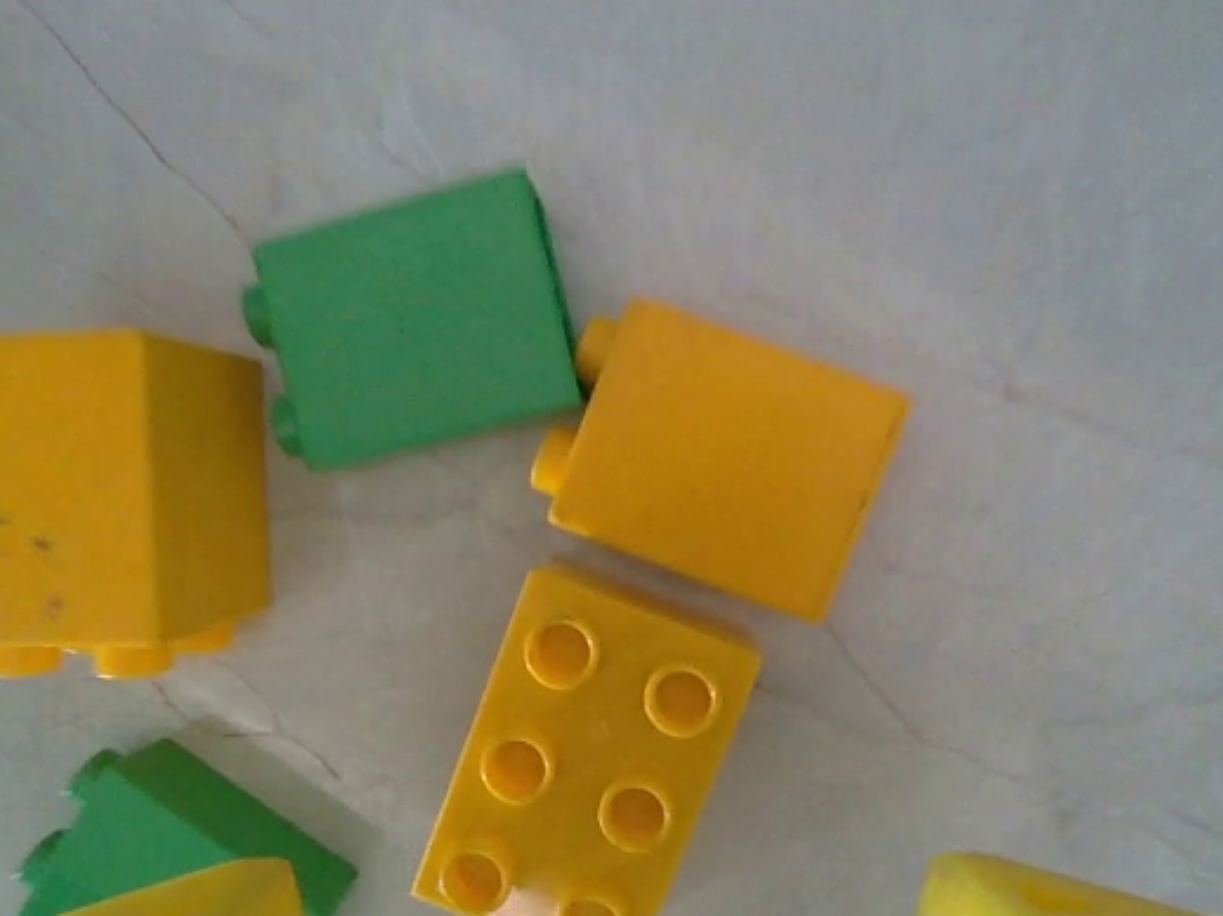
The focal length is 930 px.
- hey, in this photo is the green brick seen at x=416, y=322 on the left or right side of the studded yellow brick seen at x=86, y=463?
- right
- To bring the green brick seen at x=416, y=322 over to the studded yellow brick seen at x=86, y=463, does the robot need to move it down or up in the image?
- down
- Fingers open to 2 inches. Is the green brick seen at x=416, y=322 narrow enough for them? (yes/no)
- yes
